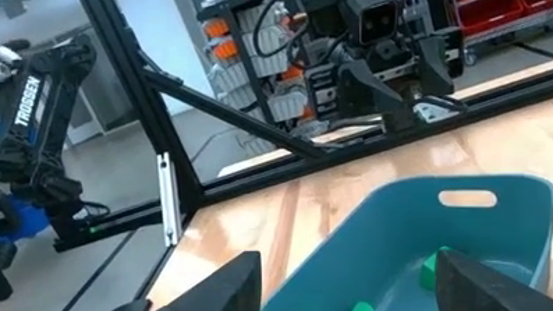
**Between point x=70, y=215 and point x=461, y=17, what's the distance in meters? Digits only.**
3.572

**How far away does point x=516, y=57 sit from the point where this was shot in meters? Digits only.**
3.321

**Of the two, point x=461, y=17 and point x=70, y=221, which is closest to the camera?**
point x=70, y=221

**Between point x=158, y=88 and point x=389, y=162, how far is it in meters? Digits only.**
0.346

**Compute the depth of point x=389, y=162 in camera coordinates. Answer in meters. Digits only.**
0.621

